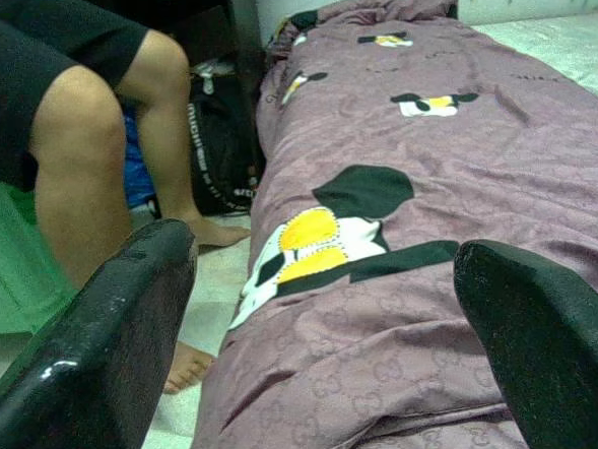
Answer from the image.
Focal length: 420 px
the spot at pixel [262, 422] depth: 23.9 centimeters
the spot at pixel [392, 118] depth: 63.7 centimeters
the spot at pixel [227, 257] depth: 108.4 centimeters
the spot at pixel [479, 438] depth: 21.8 centimeters
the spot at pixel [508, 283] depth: 7.9 centimeters
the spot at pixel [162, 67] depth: 83.3 centimeters
